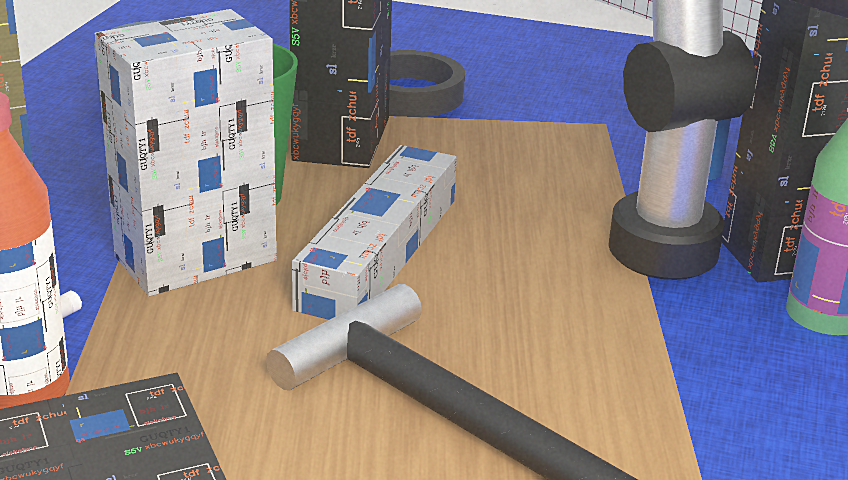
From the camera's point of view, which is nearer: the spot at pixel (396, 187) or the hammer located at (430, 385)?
hammer located at (430, 385)
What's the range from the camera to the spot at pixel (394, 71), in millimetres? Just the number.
1228
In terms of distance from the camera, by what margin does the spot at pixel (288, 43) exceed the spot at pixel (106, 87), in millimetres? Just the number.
445
